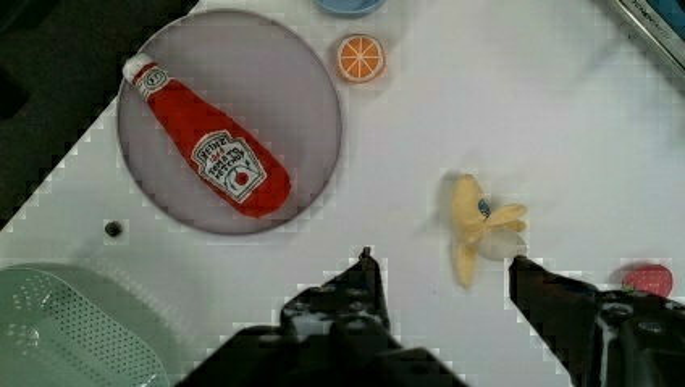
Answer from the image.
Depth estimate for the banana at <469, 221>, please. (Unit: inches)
It's roughly 22.4 inches from the lens.
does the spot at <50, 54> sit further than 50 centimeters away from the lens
Yep
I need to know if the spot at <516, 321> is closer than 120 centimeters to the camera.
Yep
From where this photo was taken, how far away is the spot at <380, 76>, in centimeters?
The depth is 57.9 centimeters.
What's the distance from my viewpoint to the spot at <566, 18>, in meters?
Looks like 0.593 meters.
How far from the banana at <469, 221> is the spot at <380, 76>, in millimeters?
Somewhere around 196 millimeters.
